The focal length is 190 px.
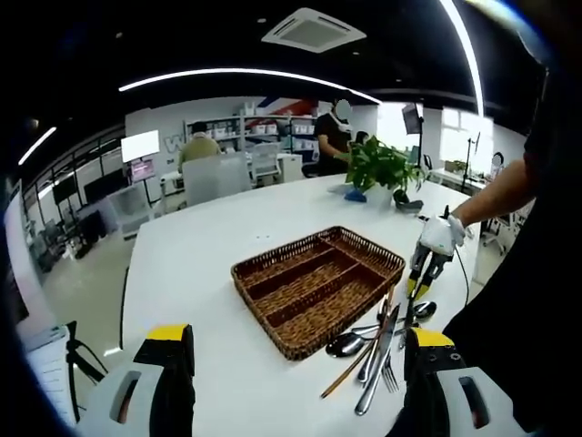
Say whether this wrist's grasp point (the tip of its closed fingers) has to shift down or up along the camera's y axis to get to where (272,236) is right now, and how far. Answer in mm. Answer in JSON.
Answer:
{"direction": "up", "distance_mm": 49}

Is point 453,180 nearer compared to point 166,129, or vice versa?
point 453,180

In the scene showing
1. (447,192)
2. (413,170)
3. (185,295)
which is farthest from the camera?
(447,192)

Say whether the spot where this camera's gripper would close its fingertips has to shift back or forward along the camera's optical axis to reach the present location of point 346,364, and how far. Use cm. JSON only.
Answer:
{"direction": "forward", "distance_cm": 13.4}

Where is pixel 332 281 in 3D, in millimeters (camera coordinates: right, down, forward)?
(62, 95, 389)

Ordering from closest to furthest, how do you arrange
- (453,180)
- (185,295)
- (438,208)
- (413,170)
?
(185,295)
(413,170)
(438,208)
(453,180)

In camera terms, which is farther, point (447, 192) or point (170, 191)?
point (170, 191)

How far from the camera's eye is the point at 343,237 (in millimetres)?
586

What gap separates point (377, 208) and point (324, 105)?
5.566 metres

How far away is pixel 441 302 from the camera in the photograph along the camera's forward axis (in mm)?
350

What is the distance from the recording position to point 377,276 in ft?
1.297

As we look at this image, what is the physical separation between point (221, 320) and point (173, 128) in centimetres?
498.4

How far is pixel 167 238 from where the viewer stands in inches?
24.70

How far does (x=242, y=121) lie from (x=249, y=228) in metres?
4.384

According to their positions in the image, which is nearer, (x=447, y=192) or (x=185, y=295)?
(x=185, y=295)

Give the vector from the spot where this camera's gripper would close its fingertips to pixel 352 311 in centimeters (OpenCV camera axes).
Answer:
(9.0, 8.2, 18.6)

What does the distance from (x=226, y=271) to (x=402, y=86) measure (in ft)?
17.146

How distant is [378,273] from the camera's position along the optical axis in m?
0.394

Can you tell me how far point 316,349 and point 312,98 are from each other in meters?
6.073

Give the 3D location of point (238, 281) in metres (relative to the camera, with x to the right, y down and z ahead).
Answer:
(-0.131, 0.094, 0.371)

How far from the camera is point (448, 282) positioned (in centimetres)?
40.4

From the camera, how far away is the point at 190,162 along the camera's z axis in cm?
101.6

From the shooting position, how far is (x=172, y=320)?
0.316 metres

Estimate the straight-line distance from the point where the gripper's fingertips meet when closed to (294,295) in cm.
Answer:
28.5

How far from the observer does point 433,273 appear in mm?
358

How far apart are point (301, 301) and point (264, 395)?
18.7cm

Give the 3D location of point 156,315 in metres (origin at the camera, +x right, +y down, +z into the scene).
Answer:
(-0.334, 0.182, 0.318)
